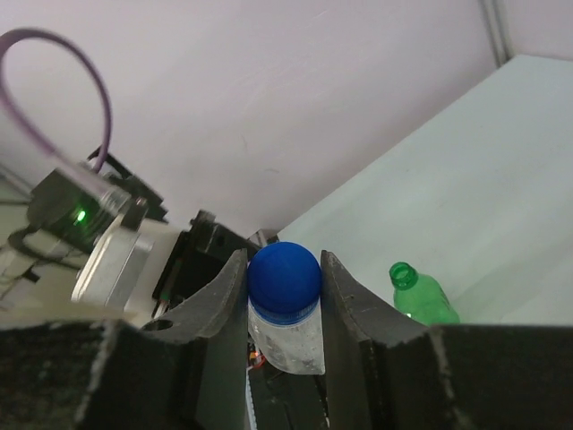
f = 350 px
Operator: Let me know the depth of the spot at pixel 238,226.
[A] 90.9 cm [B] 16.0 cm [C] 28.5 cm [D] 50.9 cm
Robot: A
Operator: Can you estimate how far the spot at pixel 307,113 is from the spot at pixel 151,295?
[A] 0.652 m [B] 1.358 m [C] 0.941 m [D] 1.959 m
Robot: A
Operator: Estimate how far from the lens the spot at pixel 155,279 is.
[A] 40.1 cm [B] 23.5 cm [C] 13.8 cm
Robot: B
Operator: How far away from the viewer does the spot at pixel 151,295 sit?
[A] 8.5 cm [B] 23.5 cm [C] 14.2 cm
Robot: B
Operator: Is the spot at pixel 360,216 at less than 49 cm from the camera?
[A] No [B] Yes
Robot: A
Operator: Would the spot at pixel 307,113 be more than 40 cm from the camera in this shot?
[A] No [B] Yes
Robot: B
